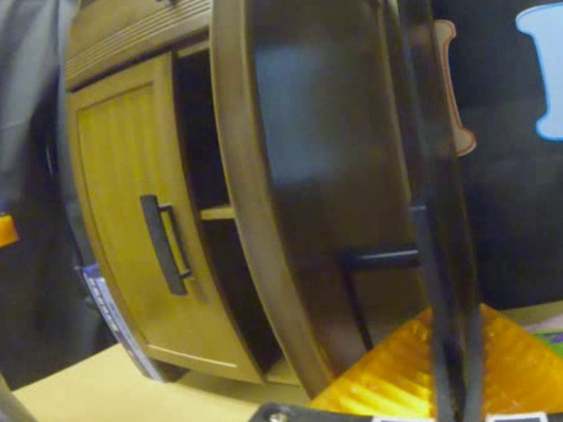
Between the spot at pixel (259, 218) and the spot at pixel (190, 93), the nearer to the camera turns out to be the spot at pixel (259, 218).
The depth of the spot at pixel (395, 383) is 95 millimetres.
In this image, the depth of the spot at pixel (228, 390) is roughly 680 millimetres.
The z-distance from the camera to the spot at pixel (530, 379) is 80 millimetres.
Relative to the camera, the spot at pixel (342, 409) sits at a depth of 89 millimetres.
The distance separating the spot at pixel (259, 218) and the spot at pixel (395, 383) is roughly 65 millimetres.
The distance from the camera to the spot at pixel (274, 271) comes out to 123 millimetres.
